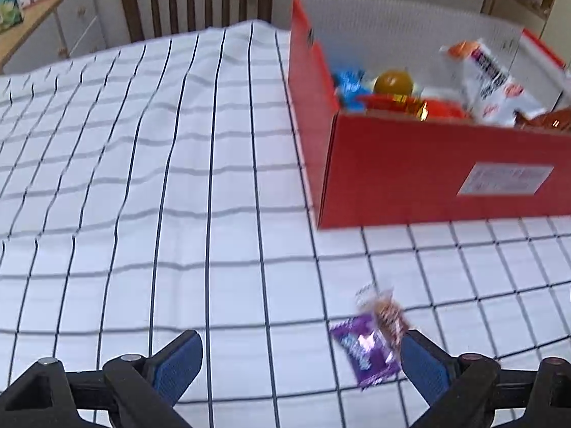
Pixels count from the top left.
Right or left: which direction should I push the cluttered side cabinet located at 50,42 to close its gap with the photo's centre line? Right.
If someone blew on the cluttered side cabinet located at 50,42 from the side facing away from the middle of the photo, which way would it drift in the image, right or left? Right.
